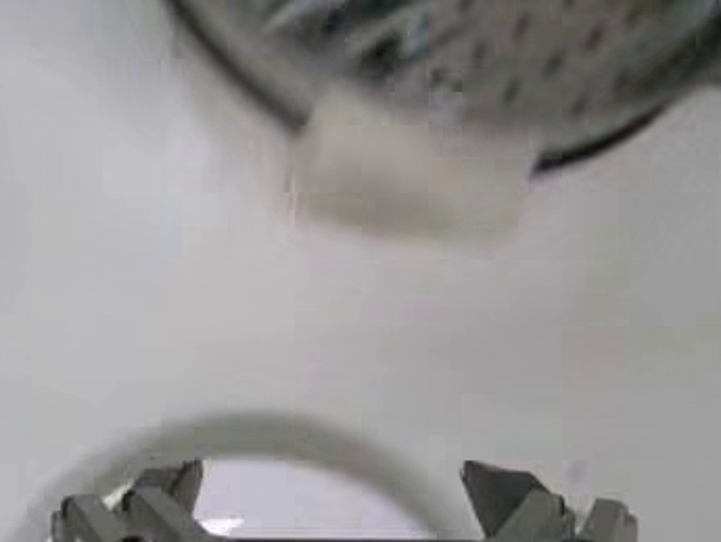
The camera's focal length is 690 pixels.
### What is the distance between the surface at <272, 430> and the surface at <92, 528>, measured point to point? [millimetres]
276 millimetres

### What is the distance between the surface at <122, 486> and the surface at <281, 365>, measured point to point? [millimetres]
120 millimetres

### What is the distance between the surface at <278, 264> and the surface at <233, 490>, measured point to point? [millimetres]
142 millimetres

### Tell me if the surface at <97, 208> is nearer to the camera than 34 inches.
yes

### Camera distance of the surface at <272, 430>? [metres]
0.423 metres

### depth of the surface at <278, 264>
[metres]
0.440 metres

